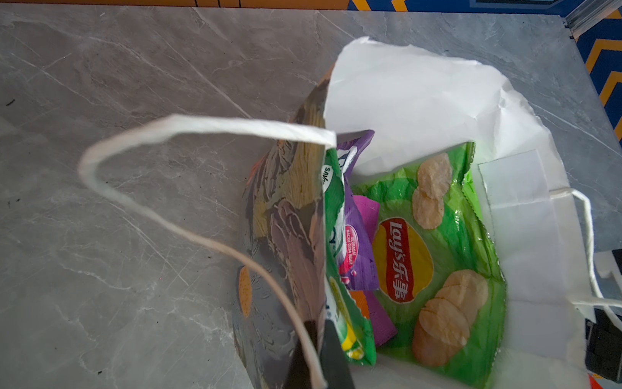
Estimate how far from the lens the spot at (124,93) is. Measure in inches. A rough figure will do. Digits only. 15
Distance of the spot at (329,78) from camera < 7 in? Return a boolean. True
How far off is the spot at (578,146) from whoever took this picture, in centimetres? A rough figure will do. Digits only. 49
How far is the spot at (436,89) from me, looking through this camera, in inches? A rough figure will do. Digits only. 6
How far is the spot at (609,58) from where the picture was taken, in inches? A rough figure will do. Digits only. 22
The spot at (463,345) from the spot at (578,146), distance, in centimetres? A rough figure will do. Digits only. 55
